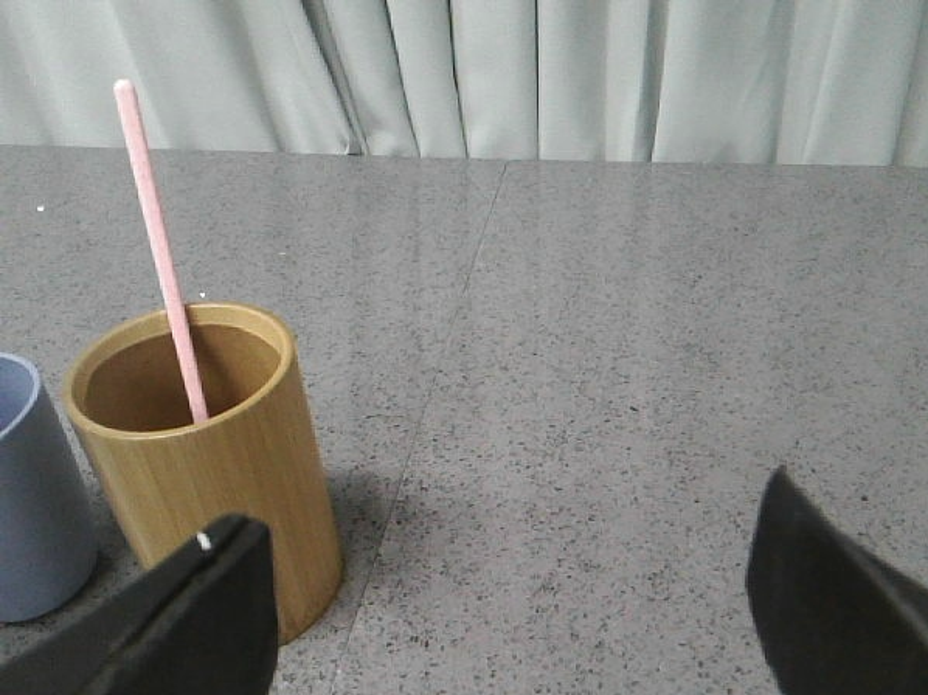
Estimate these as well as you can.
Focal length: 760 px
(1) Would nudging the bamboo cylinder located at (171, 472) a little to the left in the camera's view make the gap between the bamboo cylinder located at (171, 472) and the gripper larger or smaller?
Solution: larger
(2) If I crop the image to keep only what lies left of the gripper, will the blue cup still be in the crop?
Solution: yes
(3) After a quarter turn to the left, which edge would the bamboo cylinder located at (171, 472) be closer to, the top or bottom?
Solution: bottom
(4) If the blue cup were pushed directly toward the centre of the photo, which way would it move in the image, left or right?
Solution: right
